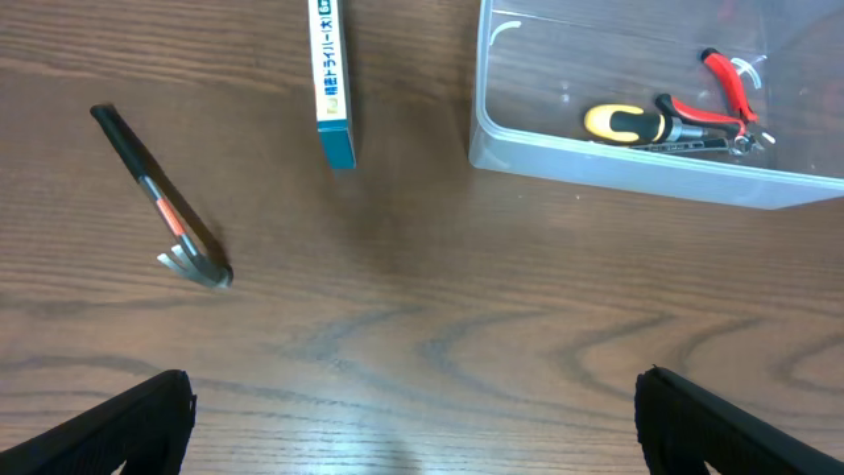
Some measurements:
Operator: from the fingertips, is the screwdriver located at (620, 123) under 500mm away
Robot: yes
